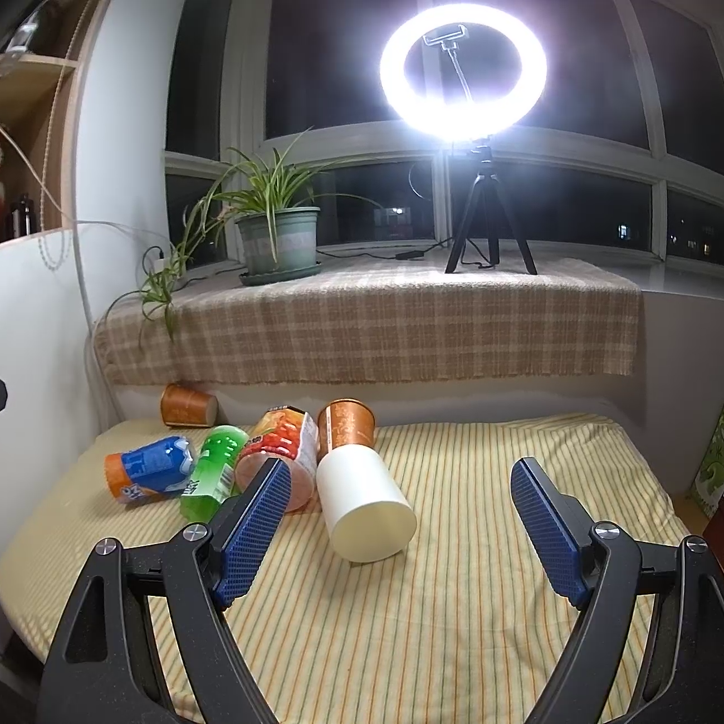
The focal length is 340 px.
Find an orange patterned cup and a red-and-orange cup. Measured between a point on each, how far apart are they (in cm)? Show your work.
Orange patterned cup: pixel (345, 426), depth ~ 36.4 cm
Red-and-orange cup: pixel (283, 446), depth ~ 30.0 cm
Gap in the image plane ~ 5.1 cm
Depth gap = 36.4 - 30.0 = 6.4 cm
Total distance = sqrt(gap in the image plane**2 + depth gap**2) = sqrt(5.1**2 + 6.4**2) = 8.2 cm
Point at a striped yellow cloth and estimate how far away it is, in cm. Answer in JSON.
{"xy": [464, 613], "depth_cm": 21.1}
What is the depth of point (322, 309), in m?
0.424
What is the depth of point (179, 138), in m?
0.690
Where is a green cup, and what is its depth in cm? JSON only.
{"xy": [214, 471], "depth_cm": 29.8}
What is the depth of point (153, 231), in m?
0.610
